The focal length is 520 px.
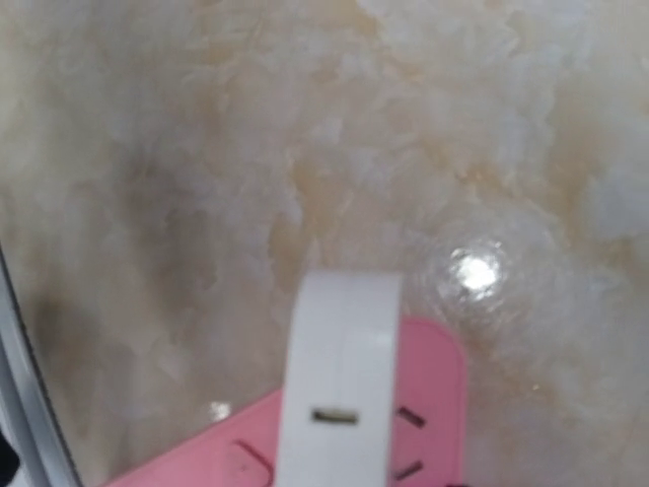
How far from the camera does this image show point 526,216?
0.17m

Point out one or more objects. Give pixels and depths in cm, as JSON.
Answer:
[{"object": "white rectangular plug", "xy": [340, 376], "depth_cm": 7.7}]

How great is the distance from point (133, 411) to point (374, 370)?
0.429 ft

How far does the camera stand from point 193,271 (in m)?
0.19

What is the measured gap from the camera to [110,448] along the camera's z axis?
172mm

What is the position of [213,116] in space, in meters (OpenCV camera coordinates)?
(-0.043, -0.052, 0.205)

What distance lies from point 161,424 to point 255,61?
14.8 centimetres

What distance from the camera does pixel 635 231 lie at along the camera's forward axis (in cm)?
15.8

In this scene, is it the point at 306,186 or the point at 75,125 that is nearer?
the point at 306,186

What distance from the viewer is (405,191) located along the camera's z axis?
0.18m

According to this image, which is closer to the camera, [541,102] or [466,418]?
[466,418]

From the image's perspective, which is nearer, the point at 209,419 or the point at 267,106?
the point at 209,419

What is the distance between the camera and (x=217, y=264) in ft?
0.61

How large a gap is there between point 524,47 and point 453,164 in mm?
59

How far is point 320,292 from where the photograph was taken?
0.280 feet

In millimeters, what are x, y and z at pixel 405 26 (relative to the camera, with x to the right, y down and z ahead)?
(35, -88, 200)

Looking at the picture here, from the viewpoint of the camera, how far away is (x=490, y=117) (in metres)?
0.18

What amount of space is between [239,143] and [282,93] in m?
0.03
